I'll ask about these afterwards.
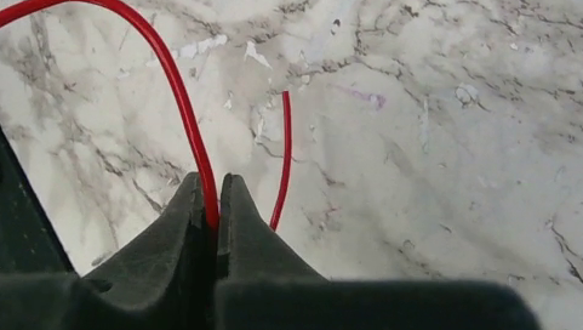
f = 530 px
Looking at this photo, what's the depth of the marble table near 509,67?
Approx. 18 centimeters.
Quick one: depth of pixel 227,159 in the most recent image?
Approx. 25 centimeters.
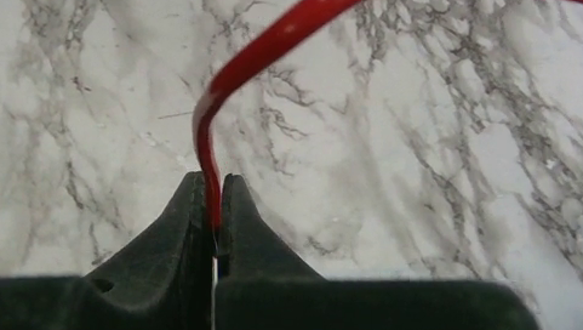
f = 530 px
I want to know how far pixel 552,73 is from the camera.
Approx. 45 centimeters.
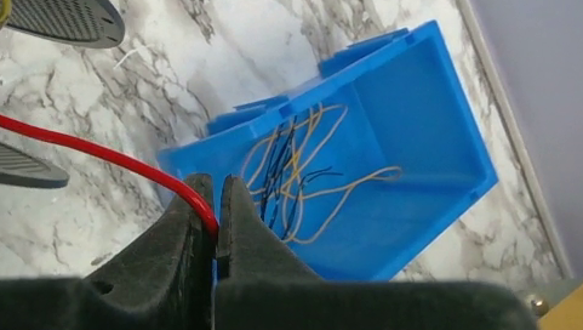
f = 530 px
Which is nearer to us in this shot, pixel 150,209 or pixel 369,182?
Pixel 150,209.
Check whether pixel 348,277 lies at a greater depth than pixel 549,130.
No.
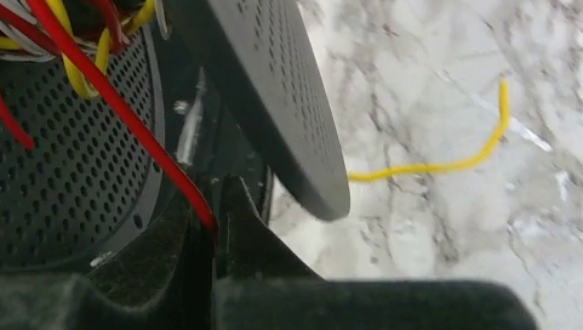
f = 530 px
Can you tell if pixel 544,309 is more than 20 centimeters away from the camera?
Yes.
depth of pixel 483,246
Approx. 32 centimeters.
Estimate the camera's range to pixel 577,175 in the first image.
Approx. 17 centimeters.
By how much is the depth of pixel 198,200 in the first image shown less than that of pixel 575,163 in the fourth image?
20 centimeters.
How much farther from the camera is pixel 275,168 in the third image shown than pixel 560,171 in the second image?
6 centimeters.
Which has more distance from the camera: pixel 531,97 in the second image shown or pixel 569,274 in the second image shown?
Pixel 531,97 in the second image shown.
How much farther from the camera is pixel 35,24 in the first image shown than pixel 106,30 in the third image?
16 centimeters.
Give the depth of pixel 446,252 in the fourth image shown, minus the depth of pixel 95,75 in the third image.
-6 centimeters.
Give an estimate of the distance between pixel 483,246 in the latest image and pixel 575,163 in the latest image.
Approx. 7 centimeters.
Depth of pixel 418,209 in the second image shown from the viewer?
Approx. 35 centimeters.
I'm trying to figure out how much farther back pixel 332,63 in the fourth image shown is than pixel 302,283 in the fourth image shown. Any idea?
Approx. 36 centimeters.
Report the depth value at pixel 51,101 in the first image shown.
Approx. 34 centimeters.
